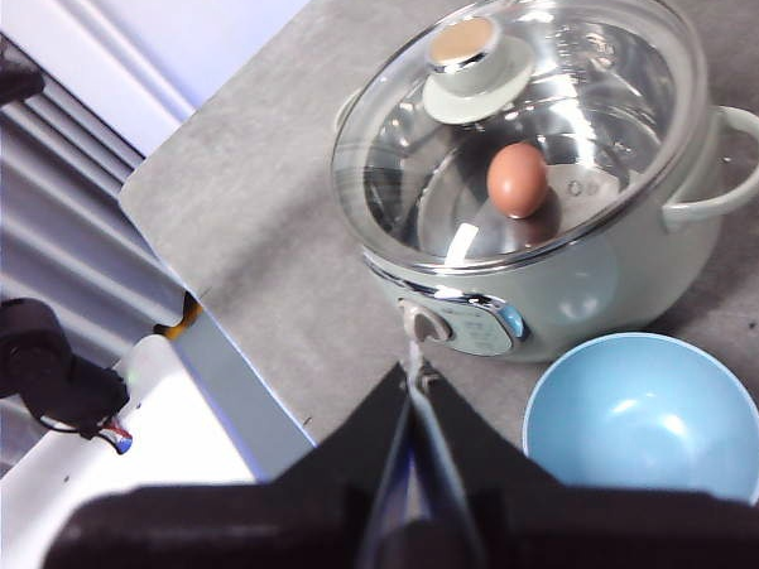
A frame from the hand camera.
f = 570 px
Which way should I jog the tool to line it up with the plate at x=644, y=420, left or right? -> Right.
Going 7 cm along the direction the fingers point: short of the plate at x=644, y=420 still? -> Yes.
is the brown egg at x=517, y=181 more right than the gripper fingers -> Yes.
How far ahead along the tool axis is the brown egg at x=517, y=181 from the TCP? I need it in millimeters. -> 260 mm.
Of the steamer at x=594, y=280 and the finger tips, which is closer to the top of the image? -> The steamer at x=594, y=280.
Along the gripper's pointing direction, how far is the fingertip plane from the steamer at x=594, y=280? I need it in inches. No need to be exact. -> 7 in.
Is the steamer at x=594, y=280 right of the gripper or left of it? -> Right.
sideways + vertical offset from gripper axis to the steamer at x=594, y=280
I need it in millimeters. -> Right by 98 mm and down by 47 mm.
